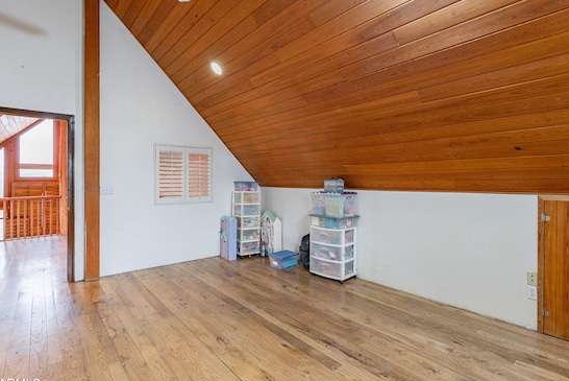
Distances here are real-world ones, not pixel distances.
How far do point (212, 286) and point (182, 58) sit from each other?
2.69 metres

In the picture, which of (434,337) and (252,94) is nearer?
(434,337)

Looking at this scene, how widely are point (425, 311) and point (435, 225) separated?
2.67 ft

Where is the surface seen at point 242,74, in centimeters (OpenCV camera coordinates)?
(-43, -120, 320)

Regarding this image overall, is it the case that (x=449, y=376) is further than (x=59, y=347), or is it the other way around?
(x=59, y=347)

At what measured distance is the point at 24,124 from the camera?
7.13 meters

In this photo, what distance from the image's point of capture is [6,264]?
4.54 metres

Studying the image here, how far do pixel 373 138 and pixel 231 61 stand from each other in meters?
1.62

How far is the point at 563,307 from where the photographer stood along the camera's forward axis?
2298 mm

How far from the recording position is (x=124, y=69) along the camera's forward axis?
4.05 m

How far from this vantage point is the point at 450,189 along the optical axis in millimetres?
2883

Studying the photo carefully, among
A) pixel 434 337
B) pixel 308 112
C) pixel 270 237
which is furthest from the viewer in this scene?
pixel 270 237

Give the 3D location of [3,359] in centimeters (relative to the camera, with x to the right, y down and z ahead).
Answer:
(-189, 113, 221)

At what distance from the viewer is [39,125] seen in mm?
7695

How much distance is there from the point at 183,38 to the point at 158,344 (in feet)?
9.70

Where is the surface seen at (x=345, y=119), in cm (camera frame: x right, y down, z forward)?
(58, -67, 286)

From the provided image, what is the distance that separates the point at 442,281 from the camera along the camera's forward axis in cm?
299

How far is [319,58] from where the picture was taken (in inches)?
96.7

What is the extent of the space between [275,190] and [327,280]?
1.87 m

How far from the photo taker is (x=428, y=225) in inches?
121

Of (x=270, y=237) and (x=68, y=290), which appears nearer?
(x=68, y=290)

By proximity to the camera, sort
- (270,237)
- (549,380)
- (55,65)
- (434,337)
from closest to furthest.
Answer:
(549,380), (434,337), (55,65), (270,237)

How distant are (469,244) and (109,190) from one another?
410 centimetres
